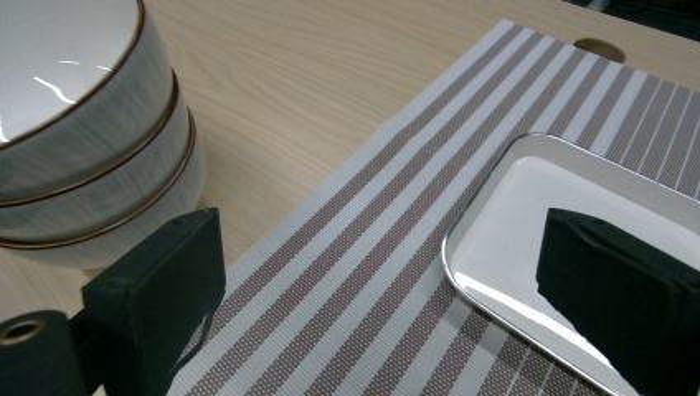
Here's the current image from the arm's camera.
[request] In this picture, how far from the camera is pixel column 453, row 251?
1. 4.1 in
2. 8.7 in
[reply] 2
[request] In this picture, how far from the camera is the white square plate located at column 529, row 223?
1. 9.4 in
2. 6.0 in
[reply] 1
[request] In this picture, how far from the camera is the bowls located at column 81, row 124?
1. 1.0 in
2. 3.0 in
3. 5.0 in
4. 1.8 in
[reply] 3
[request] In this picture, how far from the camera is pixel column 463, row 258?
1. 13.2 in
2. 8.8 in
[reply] 2
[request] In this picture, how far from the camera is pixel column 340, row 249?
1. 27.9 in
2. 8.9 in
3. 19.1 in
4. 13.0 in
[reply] 2
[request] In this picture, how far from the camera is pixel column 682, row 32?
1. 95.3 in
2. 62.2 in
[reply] 2
